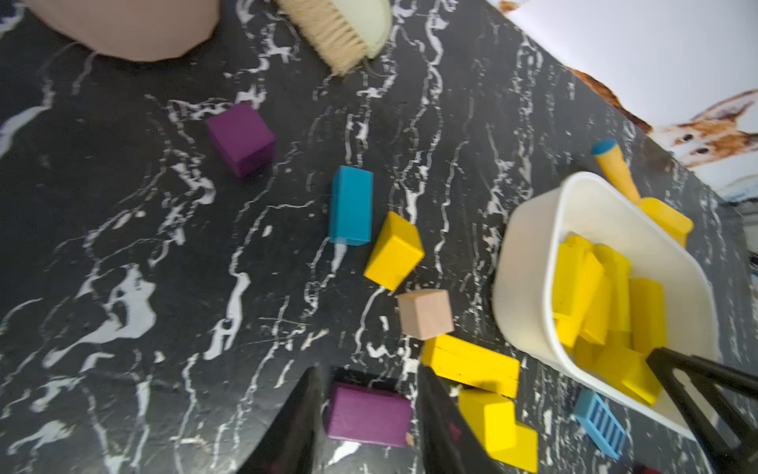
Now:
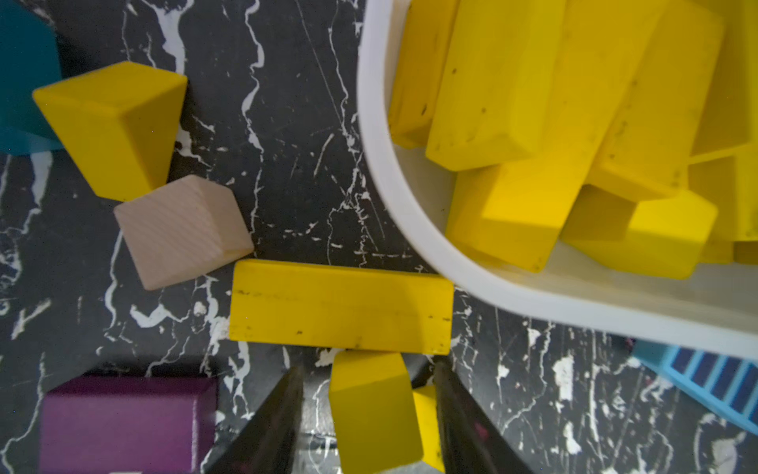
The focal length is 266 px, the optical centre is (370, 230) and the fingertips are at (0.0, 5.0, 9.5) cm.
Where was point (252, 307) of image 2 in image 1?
[442, 357]
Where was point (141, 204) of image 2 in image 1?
[426, 299]
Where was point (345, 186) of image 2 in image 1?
[471, 300]
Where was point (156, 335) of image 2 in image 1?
[377, 363]
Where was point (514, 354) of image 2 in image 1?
[530, 405]
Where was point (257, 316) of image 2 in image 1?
[444, 362]
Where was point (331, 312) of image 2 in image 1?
[474, 366]
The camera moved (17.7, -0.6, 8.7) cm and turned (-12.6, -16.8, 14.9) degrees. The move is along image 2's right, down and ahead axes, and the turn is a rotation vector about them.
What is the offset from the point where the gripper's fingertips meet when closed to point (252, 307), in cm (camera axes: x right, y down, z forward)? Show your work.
Same point in image 1: (442, 357)
Lens distortion: small
Without the rotation = (442, 357) rotated by (12.6, 16.8, -14.9) degrees = (553, 270)
Parallax in x = 553 - 252 = 301 px
Pixels from centre = 553 - 370 = 183 px
Depth = (focal length * move right - pixels from centre * move ahead) / parallax = (266 * 17.7 - 183 * 8.7) / 301 = (4708.2 - 1592.1) / 301 = 3116.1 / 301 = 10.4 cm
Right of the camera ~ -4.7 cm
Down from the camera ~ 2.8 cm
Offset = (right, down, depth) - fingertips = (-4.7, 2.8, 10.4) - (0.0, 5.0, 9.5) = (-4.7, -2.2, 0.9) cm
If I closed now, would that point be between the fingertips? no
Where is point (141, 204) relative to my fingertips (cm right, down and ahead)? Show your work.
Same point in image 1: (426, 299)
Lens distortion: small
Without the rotation = (426, 299) rotated by (12.6, 16.8, -14.9) degrees = (522, 215)
Parallax in x = 522 - 141 = 381 px
Pixels from centre = 522 - 370 = 152 px
Depth = (focal length * move right - pixels from centre * move ahead) / parallax = (266 * 17.7 - 152 * 8.7) / 381 = (4708.2 - 1322.4) / 381 = 3385.8 / 381 = 8.9 cm
Right of the camera = (x - centre x) * depth / focal length = (141 - 370) * 8.9 / 266 = -7.7 cm
Down from the camera = (y - centre y) * depth / focal length = (204 - 230) * 8.9 / 266 = -0.9 cm
Offset = (right, down, depth) - fingertips = (-7.7, -0.9, 8.9) - (0.0, 5.0, 9.5) = (-7.7, -5.9, -0.6) cm
If I closed now, would that point be between the fingertips? no
